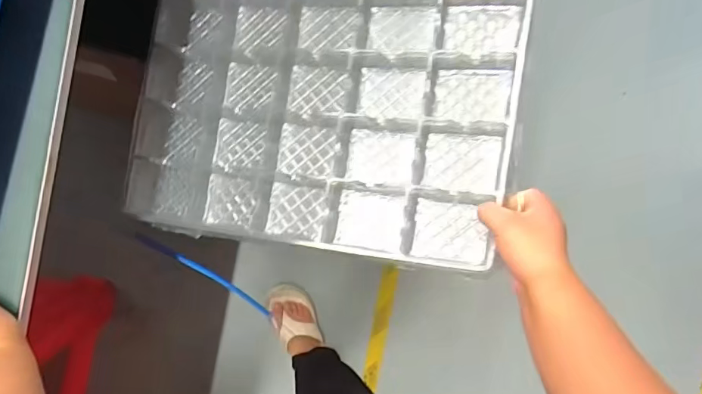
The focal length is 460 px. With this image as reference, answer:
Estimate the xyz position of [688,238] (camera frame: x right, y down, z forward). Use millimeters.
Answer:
(1216, 155, 1745)

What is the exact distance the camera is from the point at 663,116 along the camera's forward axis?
1734 mm

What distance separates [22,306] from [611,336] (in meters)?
0.488

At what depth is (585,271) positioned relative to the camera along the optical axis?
7.217 feet

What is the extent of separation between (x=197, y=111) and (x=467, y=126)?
1.103 feet

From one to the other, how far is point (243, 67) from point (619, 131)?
174.9 centimetres

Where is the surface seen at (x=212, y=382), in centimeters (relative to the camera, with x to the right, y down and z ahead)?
(-35.6, 47.2, 113.5)

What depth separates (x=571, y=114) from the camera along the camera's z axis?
206.9 centimetres

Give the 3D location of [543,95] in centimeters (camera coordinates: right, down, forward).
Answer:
(82.7, -43.4, 209.3)

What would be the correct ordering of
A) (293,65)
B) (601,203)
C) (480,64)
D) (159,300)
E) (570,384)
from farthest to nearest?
(601,203) → (159,300) → (293,65) → (480,64) → (570,384)

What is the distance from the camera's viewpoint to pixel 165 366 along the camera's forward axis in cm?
111.0

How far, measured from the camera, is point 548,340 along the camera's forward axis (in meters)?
0.385

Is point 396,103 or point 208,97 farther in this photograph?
point 208,97

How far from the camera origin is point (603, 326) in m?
0.367

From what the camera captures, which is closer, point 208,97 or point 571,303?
point 571,303

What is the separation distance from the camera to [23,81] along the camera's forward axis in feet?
1.257

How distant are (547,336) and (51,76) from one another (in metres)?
0.471

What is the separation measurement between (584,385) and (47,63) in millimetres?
510

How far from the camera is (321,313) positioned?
3.969 ft

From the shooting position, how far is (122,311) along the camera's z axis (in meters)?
1.074

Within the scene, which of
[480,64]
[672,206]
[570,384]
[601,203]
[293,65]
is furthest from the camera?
[601,203]

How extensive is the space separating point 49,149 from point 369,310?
95.0 cm

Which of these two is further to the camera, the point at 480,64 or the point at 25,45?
the point at 480,64
